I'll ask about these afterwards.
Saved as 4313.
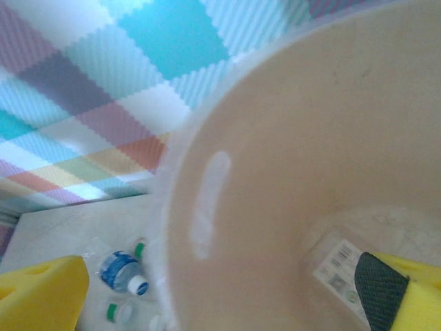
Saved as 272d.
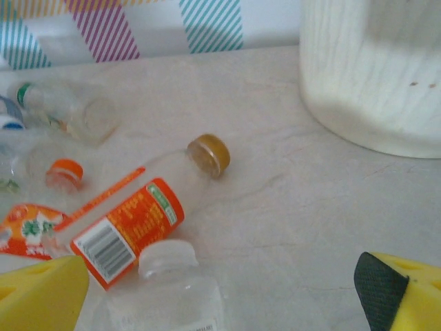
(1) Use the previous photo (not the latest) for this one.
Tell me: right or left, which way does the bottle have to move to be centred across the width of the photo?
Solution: Right
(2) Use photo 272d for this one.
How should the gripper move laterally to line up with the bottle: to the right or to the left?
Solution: Left
